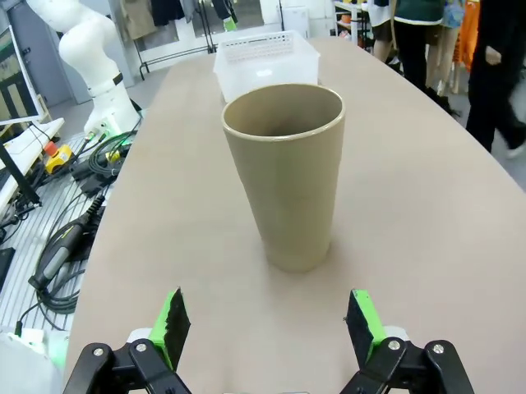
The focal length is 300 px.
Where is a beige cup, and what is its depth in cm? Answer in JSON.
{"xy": [285, 162], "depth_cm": 18.6}
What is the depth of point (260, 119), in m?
0.239
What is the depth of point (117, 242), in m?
0.348
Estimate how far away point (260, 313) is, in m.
0.261
